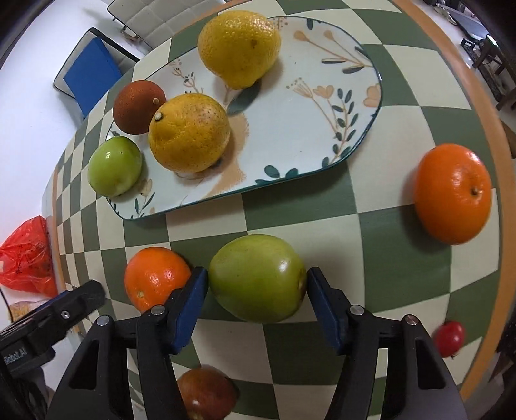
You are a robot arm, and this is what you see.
The true width of the green fruit @ (257, 274) is six centimetres.
Of the green fruit @ (257, 274) and the flowered oval plate, the more distant from the viewpoint is the flowered oval plate.
